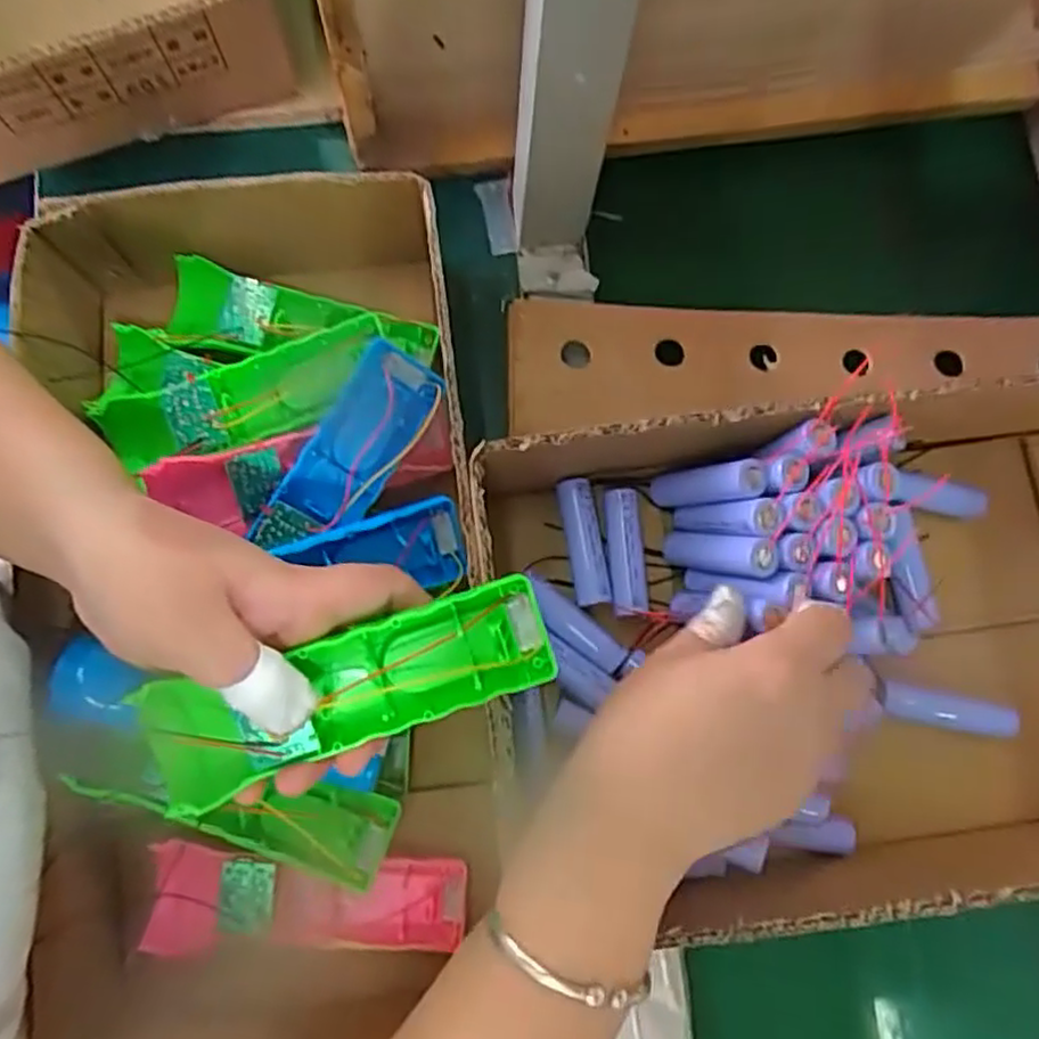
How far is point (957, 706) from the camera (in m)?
0.390
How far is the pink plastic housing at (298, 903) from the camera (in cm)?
38.4
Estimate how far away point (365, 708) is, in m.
0.279
